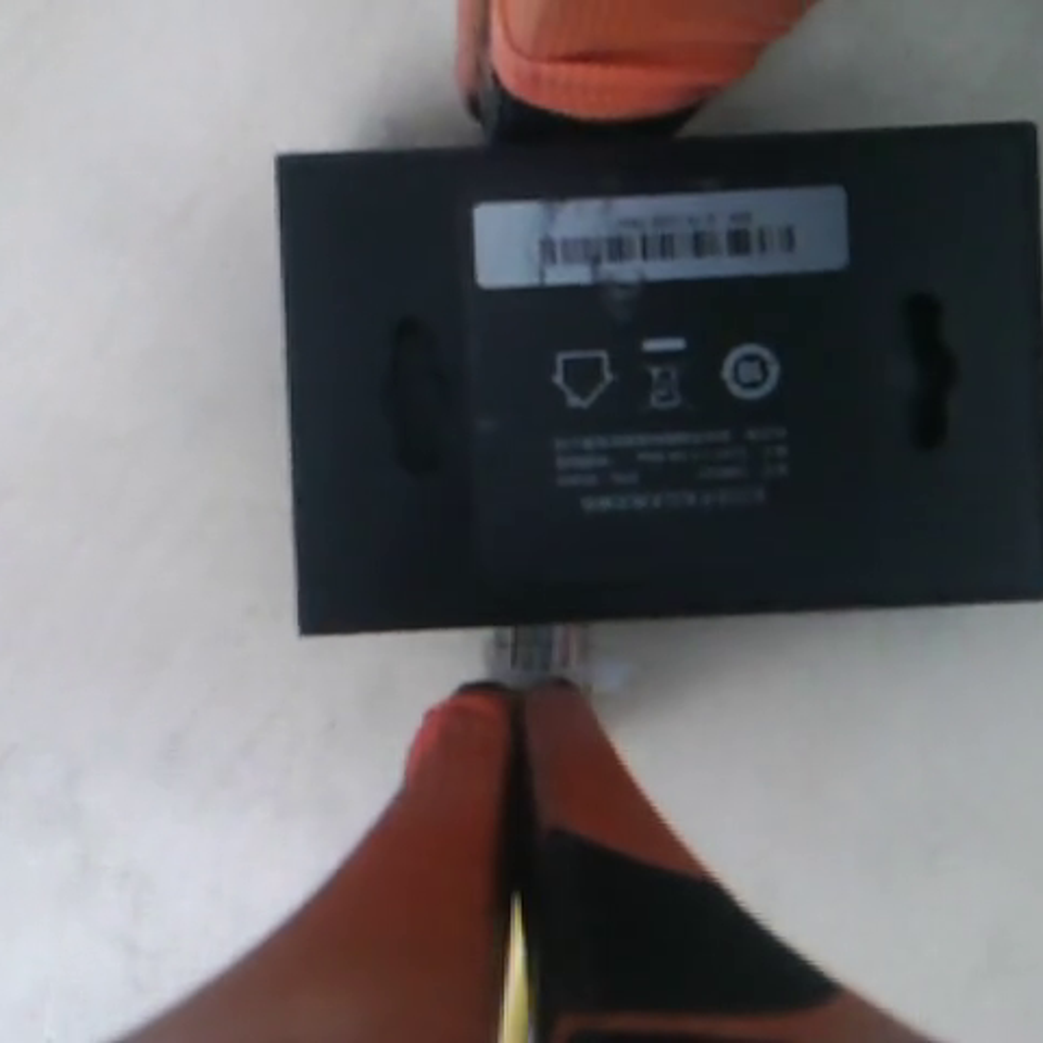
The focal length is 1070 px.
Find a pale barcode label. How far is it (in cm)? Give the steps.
Location: (768, 229)
Opposite edges: (474, 246), (845, 229)
Apparent span = sqrt((845 - 474)^2 + (246 - 229)^2) = 371 px
Physical span: about 3.6 cm
Depth = focal length * physical span / apparent span = 1070 * 3.6 / 371 = 10.4 cm
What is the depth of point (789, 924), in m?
0.135
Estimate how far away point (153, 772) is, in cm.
13.3
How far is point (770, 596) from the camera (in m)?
0.103
